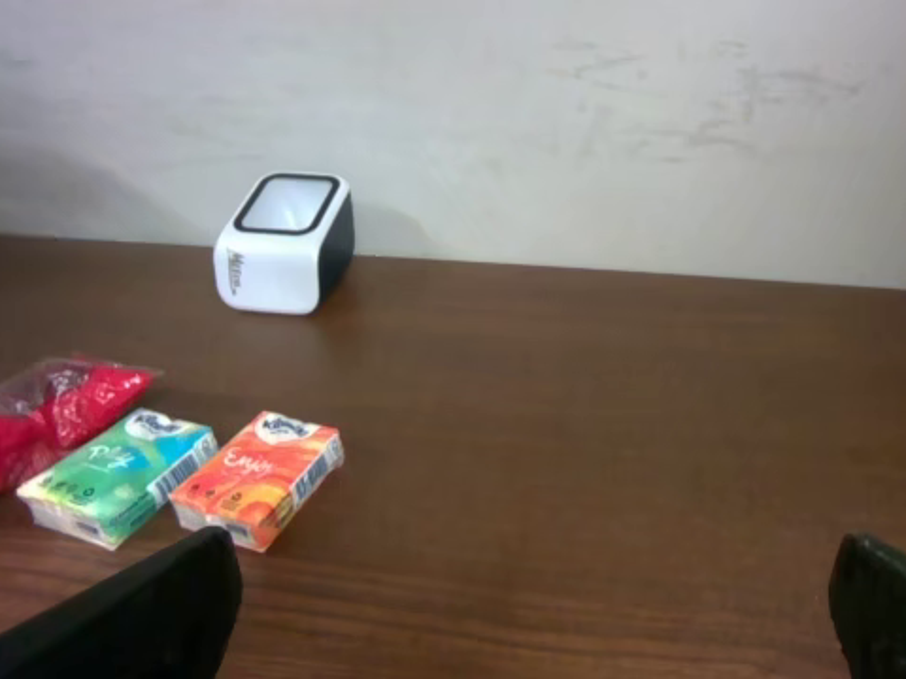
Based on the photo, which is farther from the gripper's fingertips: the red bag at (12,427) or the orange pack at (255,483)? The red bag
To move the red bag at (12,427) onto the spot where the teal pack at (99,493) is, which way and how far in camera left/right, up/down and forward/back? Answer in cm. Right: 7.6 cm, then down: 2.7 cm, then back: 3.8 cm
